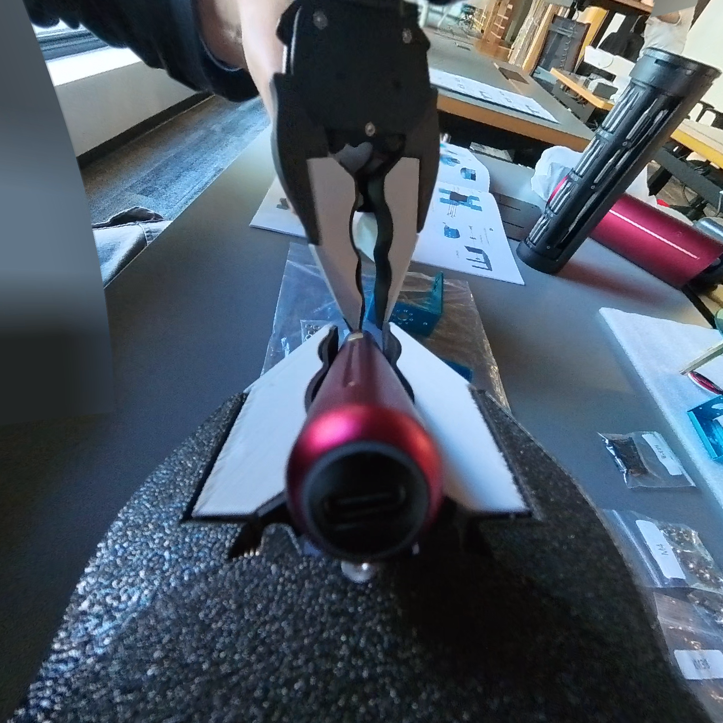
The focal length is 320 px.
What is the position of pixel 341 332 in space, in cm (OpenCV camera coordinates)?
(-1.5, -2.2, 24.2)

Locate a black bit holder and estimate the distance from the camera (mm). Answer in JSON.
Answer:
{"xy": [613, 144], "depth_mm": 274}

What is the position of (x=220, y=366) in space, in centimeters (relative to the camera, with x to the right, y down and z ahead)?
(-9.0, 0.3, 20.4)

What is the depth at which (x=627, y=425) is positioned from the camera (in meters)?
0.242

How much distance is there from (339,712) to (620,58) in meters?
3.373

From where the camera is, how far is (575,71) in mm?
2974

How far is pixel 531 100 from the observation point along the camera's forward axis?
1.052 meters

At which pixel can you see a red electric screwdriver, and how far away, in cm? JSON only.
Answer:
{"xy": [364, 431], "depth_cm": 4.8}

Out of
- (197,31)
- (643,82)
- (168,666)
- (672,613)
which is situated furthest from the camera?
(643,82)

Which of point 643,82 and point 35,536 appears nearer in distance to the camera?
point 35,536

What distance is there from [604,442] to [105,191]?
2.130 m

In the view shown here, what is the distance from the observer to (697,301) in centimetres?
40.2

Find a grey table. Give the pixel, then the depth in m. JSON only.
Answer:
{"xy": [190, 309], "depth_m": 0.228}

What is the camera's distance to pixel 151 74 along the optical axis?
1.916 metres

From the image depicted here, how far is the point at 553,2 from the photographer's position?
301.8cm

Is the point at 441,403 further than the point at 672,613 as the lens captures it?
No

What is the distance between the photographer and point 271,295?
0.253 metres

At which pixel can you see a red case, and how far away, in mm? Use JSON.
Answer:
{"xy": [650, 242], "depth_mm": 390}

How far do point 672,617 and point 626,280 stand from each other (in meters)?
0.365

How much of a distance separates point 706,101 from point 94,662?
23.193 ft

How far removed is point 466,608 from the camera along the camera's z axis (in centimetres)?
4.6
